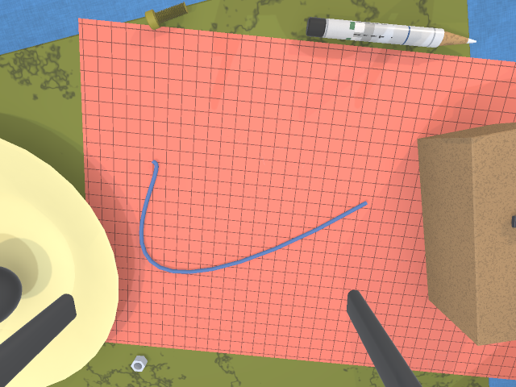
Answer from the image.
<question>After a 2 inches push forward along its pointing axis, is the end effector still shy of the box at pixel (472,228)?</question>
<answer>yep</answer>
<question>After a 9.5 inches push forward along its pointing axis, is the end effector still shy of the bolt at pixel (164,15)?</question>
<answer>nope</answer>
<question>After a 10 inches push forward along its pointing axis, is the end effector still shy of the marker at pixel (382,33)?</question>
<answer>nope</answer>
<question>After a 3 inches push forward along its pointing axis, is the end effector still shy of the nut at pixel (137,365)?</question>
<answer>yep</answer>
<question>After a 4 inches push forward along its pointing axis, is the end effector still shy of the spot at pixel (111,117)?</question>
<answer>yep</answer>
